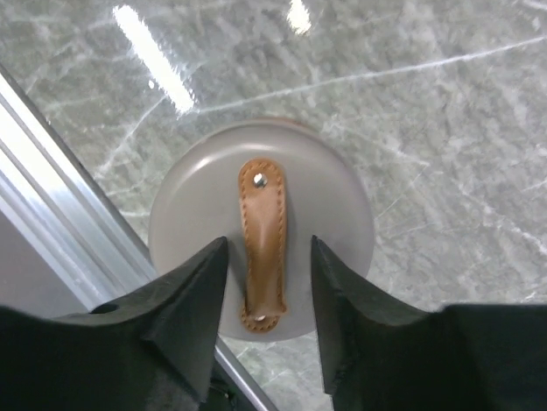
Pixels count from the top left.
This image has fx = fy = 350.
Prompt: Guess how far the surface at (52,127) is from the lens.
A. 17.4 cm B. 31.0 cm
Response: B.

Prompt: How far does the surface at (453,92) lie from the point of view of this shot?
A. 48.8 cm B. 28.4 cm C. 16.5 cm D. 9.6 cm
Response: B.

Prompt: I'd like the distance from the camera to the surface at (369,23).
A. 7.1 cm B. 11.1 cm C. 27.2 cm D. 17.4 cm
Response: C.

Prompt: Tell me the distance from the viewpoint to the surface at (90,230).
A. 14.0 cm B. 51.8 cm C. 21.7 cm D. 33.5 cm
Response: D.

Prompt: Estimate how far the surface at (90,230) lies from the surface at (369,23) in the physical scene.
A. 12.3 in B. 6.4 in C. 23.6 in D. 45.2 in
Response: A.

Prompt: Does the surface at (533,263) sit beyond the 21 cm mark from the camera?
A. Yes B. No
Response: A.

